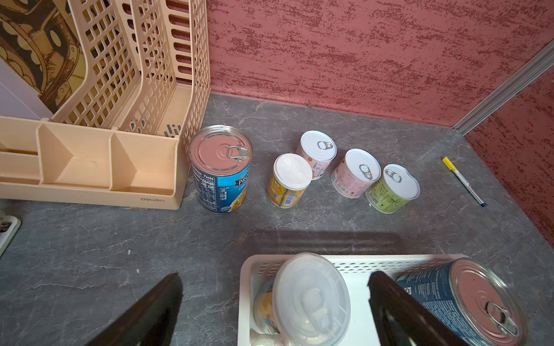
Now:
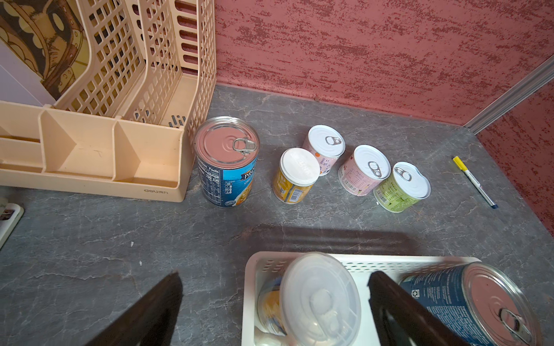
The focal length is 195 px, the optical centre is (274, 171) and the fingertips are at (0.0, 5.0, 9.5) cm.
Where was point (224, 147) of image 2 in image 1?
[218, 154]
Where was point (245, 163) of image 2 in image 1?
[239, 170]
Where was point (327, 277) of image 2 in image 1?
[317, 276]
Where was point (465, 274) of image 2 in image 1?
[452, 270]
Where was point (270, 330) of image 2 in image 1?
[266, 331]
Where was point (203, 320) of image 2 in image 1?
[201, 325]
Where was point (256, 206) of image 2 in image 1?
[251, 212]
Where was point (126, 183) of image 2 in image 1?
[123, 193]
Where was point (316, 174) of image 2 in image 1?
[309, 178]
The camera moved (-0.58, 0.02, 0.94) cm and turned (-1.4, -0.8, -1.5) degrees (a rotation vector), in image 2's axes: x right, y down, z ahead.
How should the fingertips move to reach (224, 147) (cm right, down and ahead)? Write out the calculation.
Same point in image 1: (218, 154)
Lens distortion: small
Without the rotation = (218, 154) rotated by (1.4, 0.8, 1.5) degrees = (221, 148)
Shift in x = 221 - 224 = -3 px, too small to triangulate
Depth by eye ≈ 25.5 cm
Right of the camera ≈ -6.6 cm
Down from the camera ≈ -3.0 cm
Offset = (right, down, depth) - fingertips = (-6.6, -3.0, 25.5) - (0.0, 5.0, 9.5) = (-6.6, -8.0, 16.0) cm
Between the fingers? no
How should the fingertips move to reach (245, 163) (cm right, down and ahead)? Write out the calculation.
Same point in image 1: (239, 170)
Lens distortion: small
Without the rotation = (239, 170) rotated by (1.4, 0.8, 1.5) degrees = (242, 164)
Shift in x = 242 - 245 = -3 px, too small to triangulate
Depth by eye ≈ 24.8 cm
Right of the camera = (x - centre x) * depth / focal length = (245 - 274) * 24.8 / 195 = -3.7 cm
Down from the camera = (y - centre y) * depth / focal length = (163 - 171) * 24.8 / 195 = -1.0 cm
Offset = (right, down, depth) - fingertips = (-3.7, -1.0, 24.8) - (0.0, 5.0, 9.5) = (-3.7, -6.0, 15.3) cm
Between the fingers? no
